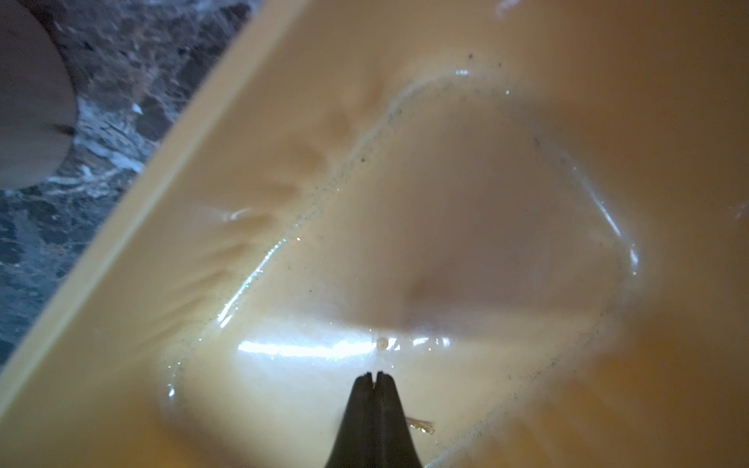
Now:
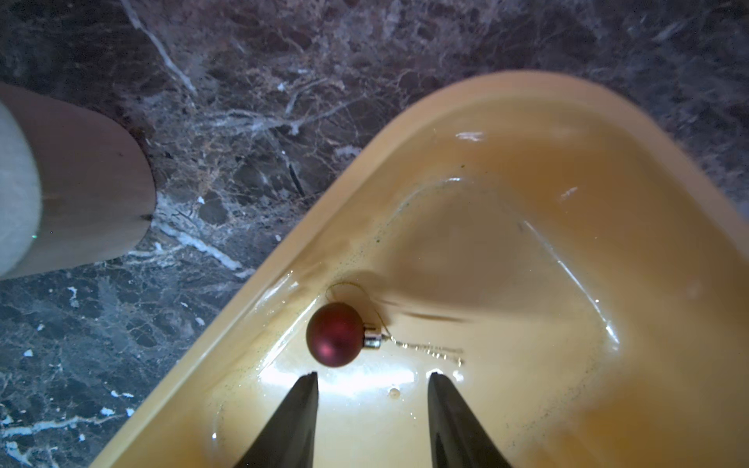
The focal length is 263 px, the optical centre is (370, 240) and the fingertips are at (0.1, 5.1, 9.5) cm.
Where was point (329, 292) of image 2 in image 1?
[303, 226]
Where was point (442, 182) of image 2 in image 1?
[444, 80]
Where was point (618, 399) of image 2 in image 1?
[636, 342]
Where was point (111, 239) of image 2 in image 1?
[11, 152]
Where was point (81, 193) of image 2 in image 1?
out of view
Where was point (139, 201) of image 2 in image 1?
[50, 104]
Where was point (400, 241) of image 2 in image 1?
[390, 162]
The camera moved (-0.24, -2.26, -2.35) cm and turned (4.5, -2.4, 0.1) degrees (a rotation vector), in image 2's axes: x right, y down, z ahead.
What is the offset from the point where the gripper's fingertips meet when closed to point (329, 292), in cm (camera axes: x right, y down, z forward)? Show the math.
Match in image 1: (303, 226)
Lens distortion: small, but non-square pixels can throw off triangulation
Depth ~ 13.9 cm
Right of the camera ~ -2.2 cm
Down from the camera ~ 2.6 cm
Offset = (right, down, depth) - fingertips = (-2.2, 2.6, 13.9) - (0.1, 5.1, 9.5) = (-2.3, -2.5, 4.4) cm
Would the fingertips close on that exact spot? no
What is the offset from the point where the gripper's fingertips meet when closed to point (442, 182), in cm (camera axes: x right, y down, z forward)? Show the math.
Match in image 1: (444, 80)
Lens distortion: small
Without the rotation = (444, 80) rotated by (-4.5, 2.4, -0.1) degrees = (452, 105)
Disparity in y = 105 - 182 = -77 px
Pixels from centre = 105 - 240 = -135 px
Depth = (focal length * move down - pixels from centre * move ahead) / disparity = (263 * (-2.26) - (-135) * (-2.35)) / (-77) = (-594.38 - 317.25) / (-77) = -911.63 / (-77) = 11.8 cm
Right of the camera ~ 3.2 cm
Down from the camera ~ -2.4 cm
Offset = (right, down, depth) - fingertips = (3.2, -2.4, 11.8) - (0.1, 5.1, 9.5) = (3.1, -7.5, 2.3) cm
Would the fingertips close on that exact spot? no
